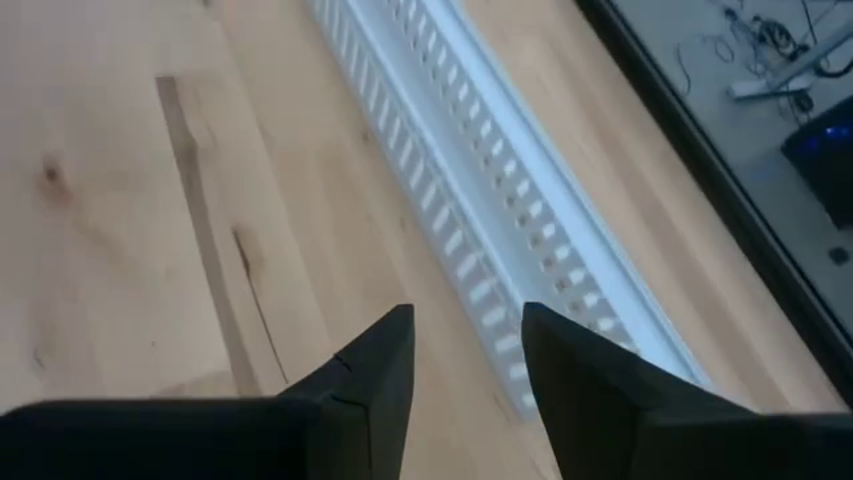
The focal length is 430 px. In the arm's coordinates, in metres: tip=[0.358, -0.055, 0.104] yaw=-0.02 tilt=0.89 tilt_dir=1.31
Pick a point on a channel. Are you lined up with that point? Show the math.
Channel: at (493, 212)
Going straight down, the gripper lands at: (382, 389)
Offset right in the image ≈ 0.062 m
Offset up in the image ≈ 0.106 m
Image right, in the arm's axes = (cos(yaw), sin(yaw)) = (cos(-0.02), sin(-0.02)) = (1.000, -0.020)
Image up, in the arm's axes = (-sin(yaw), cos(yaw)) = (0.020, 1.000)
Move = offset right × image right + offset up × image up = 0.062 × (1.000, -0.020) + 0.106 × (0.020, 1.000) = (0.064, 0.105) m
Goal = tip + move = (0.358, -0.055) + (0.064, 0.105) = (0.422, 0.050) m
Length of the move = √(0.064² + 0.105²) = 0.123 m
Lined up (within 0.02 m)? 0.123 ≥ 0.02, so no
